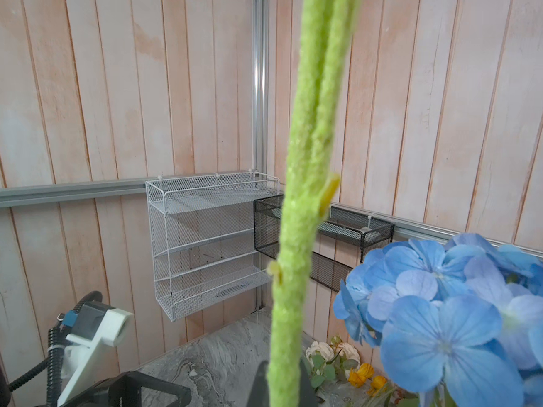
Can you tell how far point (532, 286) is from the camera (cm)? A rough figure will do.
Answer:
12 centimeters.
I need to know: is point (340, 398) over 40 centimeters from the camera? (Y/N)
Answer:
Y.
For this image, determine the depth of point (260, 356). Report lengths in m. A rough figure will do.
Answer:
0.73 meters.
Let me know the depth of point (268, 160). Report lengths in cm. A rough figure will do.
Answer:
89 centimeters.
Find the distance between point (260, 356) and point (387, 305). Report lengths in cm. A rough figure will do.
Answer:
68 centimeters.
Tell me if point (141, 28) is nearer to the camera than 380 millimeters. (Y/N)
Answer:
N.
